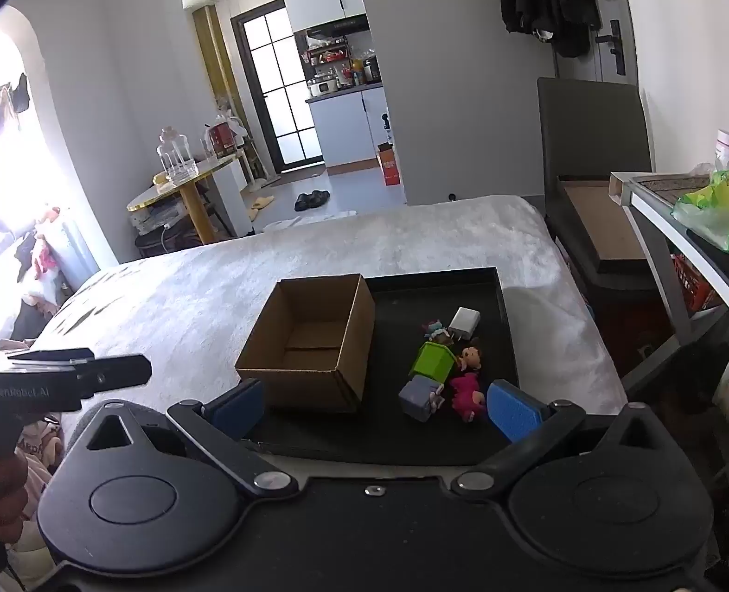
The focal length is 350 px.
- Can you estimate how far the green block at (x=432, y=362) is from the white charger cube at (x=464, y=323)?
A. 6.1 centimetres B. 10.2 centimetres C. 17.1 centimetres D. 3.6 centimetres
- B
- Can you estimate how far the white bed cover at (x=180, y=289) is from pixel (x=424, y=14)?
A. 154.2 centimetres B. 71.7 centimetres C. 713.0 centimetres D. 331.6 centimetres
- A
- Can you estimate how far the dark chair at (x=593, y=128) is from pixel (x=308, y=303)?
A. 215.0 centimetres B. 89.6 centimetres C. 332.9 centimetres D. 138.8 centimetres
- B
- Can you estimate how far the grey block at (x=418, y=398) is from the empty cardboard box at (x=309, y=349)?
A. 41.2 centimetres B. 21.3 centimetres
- B
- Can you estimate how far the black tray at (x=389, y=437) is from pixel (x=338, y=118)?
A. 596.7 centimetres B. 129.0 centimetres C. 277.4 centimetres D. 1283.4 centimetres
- C
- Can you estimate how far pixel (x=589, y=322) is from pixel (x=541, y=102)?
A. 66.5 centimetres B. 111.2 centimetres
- A
